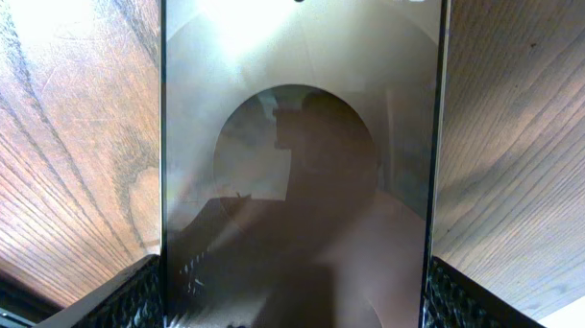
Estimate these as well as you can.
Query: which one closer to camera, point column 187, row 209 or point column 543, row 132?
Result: point column 187, row 209
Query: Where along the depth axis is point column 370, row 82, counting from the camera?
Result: About 81 millimeters from the camera.
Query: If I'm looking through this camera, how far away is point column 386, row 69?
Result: Maybe 81 millimeters.
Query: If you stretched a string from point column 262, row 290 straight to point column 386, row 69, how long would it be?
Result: I'd say 75 millimeters.
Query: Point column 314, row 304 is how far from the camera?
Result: 98 millimeters, roughly.
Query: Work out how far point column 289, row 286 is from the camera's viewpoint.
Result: The camera is 97 millimeters from point column 289, row 286.
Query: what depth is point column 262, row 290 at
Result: 98 millimeters, roughly.
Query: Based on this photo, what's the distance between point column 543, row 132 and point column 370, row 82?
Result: roughly 183 millimeters
